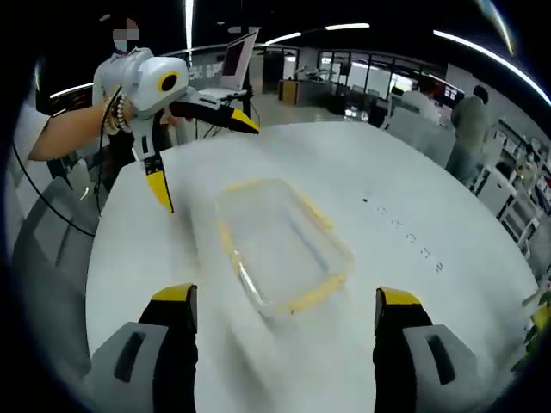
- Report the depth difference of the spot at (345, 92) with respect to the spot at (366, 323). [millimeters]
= 4153
